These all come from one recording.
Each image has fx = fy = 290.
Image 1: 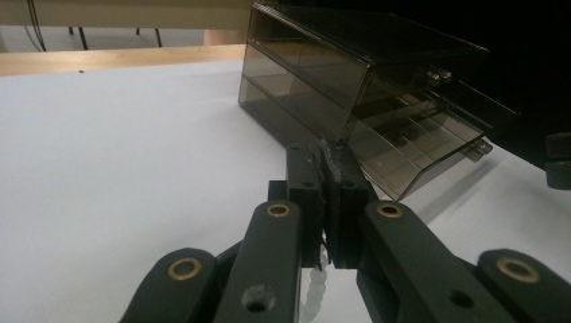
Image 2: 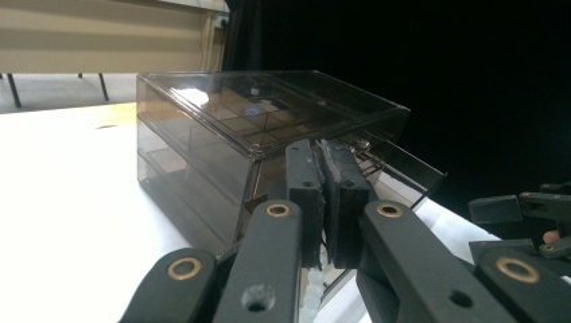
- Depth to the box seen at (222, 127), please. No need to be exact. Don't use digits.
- seventeen centimetres
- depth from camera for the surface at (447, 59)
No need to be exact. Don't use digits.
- eighty-one centimetres
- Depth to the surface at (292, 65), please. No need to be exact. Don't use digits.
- one hundred thirty centimetres
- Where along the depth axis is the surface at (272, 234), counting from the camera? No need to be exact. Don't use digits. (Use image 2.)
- seven centimetres
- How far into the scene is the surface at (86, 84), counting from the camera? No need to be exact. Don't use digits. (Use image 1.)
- twenty-nine centimetres
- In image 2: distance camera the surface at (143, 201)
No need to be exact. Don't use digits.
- twenty-five centimetres
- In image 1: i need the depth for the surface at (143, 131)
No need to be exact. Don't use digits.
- twenty-five centimetres
